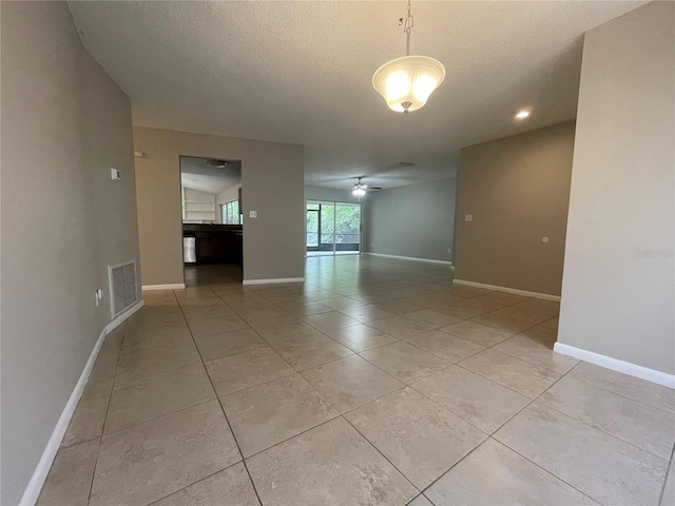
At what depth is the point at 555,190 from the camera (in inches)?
154

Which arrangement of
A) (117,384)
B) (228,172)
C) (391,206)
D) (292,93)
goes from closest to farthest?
(117,384)
(292,93)
(228,172)
(391,206)

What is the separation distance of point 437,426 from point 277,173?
174 inches

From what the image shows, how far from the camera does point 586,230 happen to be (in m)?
2.06

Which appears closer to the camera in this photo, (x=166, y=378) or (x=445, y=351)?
(x=166, y=378)

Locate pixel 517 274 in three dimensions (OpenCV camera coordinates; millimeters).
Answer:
(2939, 353, 4359)

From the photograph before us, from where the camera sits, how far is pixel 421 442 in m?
1.27

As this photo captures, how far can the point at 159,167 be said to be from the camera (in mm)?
4086

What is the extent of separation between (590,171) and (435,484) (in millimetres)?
2379

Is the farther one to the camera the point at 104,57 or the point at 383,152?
the point at 383,152

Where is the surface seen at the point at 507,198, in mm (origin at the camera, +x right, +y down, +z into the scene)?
(2834, -904, 4438)

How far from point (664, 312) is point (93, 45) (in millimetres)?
4746

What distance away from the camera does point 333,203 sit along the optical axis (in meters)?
9.84

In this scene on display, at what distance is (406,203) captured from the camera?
898 cm

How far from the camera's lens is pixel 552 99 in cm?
309

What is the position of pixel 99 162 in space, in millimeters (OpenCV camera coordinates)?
(-2151, -816, 2412)

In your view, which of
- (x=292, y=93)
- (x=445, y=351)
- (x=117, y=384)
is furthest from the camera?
(x=292, y=93)

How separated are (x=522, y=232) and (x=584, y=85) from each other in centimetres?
266

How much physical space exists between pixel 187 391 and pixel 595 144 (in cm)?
333

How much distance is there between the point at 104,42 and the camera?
218 cm

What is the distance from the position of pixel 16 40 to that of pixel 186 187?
36.2ft

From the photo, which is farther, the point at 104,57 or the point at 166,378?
the point at 104,57

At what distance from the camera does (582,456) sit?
47.4 inches
